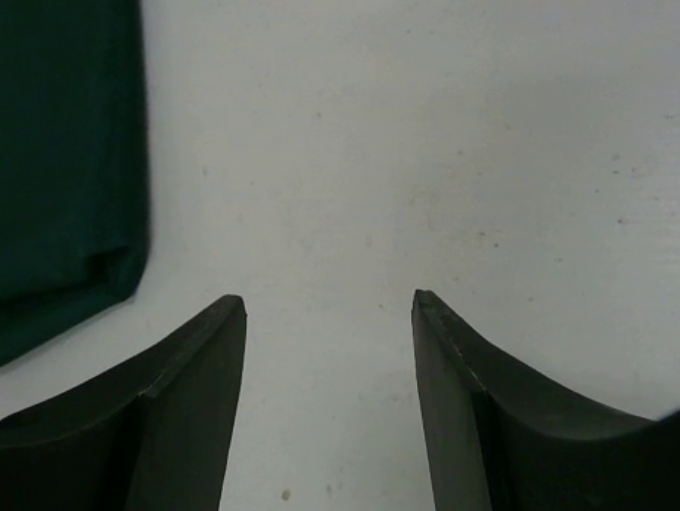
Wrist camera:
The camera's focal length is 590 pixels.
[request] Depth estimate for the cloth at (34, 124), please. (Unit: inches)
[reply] around 15.7 in
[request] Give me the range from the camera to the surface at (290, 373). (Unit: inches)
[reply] around 10.8 in
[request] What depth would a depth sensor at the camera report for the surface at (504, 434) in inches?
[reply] around 2.5 in
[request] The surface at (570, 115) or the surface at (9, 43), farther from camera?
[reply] the surface at (9, 43)
